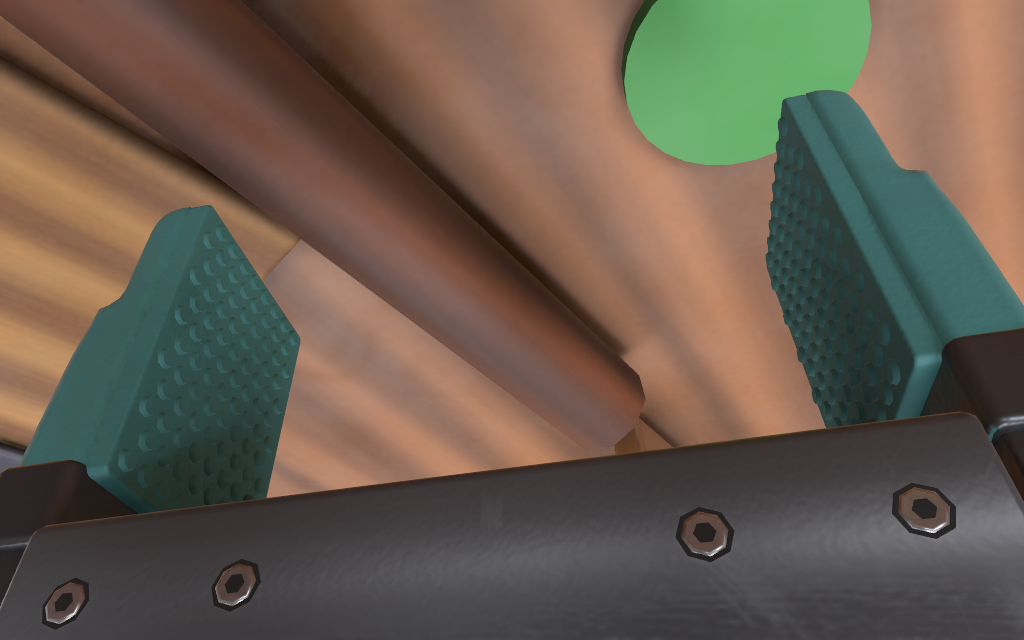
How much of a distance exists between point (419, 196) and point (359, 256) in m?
0.02

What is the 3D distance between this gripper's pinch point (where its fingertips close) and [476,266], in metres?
0.07

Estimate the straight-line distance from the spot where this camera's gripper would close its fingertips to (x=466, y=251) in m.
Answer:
0.07

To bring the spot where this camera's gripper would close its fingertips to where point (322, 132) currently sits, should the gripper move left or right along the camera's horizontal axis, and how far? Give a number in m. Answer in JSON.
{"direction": "left", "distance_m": 0.043}

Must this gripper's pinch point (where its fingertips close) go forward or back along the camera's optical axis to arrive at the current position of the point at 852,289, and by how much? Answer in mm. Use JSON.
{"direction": "back", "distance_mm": 39}

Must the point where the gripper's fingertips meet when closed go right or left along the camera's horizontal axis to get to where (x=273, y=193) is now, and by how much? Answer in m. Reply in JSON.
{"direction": "left", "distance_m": 0.055}

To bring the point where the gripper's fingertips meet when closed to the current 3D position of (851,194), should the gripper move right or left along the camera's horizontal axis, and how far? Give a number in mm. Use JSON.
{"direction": "right", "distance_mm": 46}

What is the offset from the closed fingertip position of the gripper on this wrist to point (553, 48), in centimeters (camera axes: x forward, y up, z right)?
(4.9, 5.3, 1.2)

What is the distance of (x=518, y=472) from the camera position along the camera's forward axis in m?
0.07

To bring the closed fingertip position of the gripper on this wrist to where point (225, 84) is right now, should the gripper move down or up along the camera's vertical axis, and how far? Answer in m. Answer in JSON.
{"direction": "up", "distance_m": 0.034}

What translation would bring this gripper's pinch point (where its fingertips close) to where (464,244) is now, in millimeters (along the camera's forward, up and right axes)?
(66, 5, -12)

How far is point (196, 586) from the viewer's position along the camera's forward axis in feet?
0.22

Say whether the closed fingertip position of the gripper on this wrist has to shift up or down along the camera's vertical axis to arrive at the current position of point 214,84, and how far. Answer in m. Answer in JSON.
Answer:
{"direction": "up", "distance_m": 0.034}

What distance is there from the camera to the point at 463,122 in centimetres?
19.5

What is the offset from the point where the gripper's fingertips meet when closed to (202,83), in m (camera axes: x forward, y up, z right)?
(0.018, 0.034, -0.063)

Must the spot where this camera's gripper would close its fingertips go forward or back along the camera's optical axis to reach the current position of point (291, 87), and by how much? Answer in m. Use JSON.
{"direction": "forward", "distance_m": 0.029}

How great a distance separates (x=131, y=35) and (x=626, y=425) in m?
0.19

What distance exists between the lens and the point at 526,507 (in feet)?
0.22

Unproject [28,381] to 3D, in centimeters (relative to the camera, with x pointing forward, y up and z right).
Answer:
(26.4, -2.3, -17.9)
